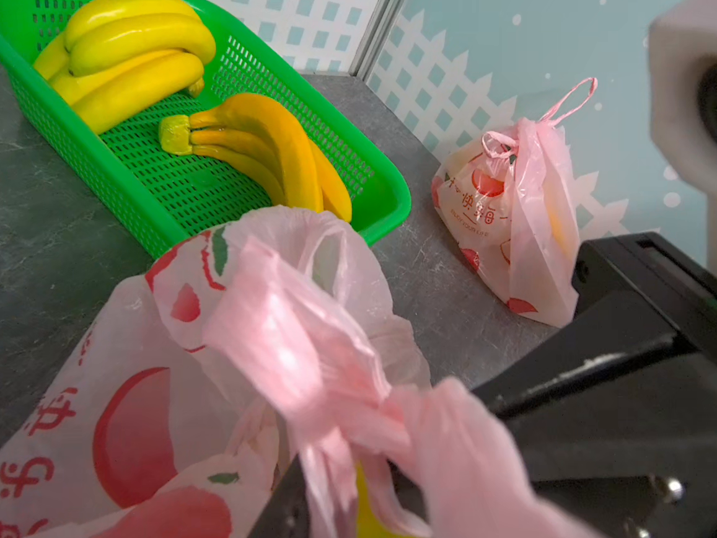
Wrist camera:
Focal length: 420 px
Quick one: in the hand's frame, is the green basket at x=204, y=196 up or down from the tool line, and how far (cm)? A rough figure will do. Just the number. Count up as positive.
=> -6
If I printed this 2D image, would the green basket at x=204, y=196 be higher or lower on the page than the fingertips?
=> Higher
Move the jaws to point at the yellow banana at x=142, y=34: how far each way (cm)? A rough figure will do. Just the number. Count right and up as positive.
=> [-23, 8]
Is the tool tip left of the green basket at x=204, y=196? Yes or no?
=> No
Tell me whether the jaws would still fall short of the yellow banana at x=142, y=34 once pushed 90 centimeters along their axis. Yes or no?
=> No
